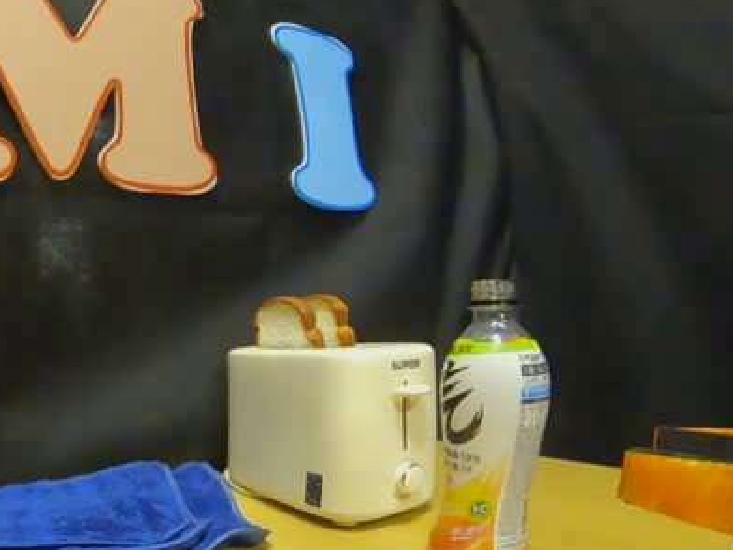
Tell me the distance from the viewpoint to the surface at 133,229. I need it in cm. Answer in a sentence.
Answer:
The depth of the surface at 133,229 is 68.9 cm.
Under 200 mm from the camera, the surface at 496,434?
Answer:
nope
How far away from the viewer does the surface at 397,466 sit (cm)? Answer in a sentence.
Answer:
The camera is separated from the surface at 397,466 by 56.4 cm.
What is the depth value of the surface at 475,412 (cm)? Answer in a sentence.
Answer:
Relative to the camera, the surface at 475,412 sits at a depth of 35.7 cm.
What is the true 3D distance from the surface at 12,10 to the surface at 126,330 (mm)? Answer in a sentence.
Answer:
The Euclidean distance from the surface at 12,10 to the surface at 126,330 measures 472 mm.
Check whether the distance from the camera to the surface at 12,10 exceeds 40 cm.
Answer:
yep
